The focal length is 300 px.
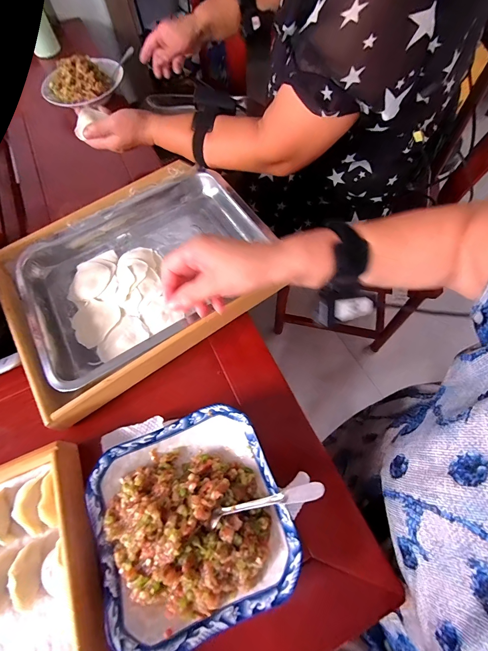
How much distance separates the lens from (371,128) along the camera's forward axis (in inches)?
19.13

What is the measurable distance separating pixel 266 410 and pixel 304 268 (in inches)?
7.02

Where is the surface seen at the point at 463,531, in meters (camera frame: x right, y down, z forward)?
(0.147, 0.138, 0.203)

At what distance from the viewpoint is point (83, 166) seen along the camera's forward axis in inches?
23.37

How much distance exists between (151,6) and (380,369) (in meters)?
2.13

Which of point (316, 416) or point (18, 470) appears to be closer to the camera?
point (18, 470)

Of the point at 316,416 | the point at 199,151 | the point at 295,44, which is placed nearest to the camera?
the point at 295,44

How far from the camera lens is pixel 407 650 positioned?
0.32m

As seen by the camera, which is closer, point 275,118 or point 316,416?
point 275,118

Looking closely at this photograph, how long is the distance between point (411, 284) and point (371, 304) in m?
0.06

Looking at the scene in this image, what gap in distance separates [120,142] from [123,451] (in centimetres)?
48.5

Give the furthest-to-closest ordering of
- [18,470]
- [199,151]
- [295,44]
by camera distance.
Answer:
[199,151] > [295,44] > [18,470]

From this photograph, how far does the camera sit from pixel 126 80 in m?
1.04

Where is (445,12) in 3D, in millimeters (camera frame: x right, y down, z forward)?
(226, -350, 338)

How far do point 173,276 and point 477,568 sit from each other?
0.33m

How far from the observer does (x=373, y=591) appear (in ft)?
0.96

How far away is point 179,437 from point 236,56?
1175 millimetres

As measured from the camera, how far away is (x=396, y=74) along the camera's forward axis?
0.38 m

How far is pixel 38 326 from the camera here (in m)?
0.41

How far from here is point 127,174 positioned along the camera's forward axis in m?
0.58

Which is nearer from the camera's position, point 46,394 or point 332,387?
point 46,394

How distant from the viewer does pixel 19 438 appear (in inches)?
14.64

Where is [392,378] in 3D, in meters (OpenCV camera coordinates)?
(0.523, 0.185, 1.064)
